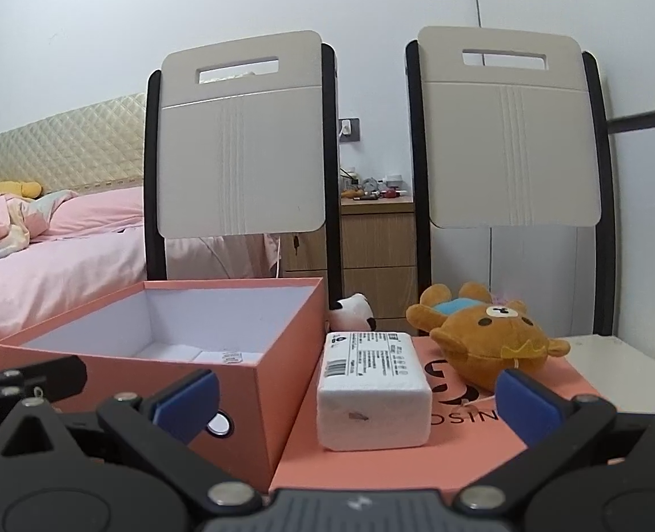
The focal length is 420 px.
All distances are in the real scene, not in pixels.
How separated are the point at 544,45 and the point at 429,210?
0.369m

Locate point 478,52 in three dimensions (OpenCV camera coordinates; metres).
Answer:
(0.246, -0.357, 0.617)

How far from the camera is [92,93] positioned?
1.568m

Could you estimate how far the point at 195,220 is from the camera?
27.65 inches

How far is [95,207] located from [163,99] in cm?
64.2

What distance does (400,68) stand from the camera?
1454 mm

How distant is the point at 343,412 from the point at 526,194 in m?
0.487

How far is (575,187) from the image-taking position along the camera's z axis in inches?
24.00

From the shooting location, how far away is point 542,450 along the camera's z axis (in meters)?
0.064

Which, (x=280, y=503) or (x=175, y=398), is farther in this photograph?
(x=175, y=398)

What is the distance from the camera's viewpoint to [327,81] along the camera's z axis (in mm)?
649

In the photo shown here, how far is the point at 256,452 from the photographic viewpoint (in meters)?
0.312

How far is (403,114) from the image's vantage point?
58.43 inches

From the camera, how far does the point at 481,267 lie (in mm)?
1569

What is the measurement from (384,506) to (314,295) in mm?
496

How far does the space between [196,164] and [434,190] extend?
396 mm

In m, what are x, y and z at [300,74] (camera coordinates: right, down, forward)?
(-0.048, -0.316, 0.655)

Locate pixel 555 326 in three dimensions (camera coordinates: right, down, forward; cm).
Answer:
(55.9, 14.8, 93.9)

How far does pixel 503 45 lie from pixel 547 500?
738 millimetres

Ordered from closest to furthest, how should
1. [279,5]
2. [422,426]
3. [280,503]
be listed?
[280,503] < [422,426] < [279,5]

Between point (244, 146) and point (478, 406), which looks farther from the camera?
point (244, 146)

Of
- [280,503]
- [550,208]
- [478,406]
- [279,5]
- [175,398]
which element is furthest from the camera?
[279,5]
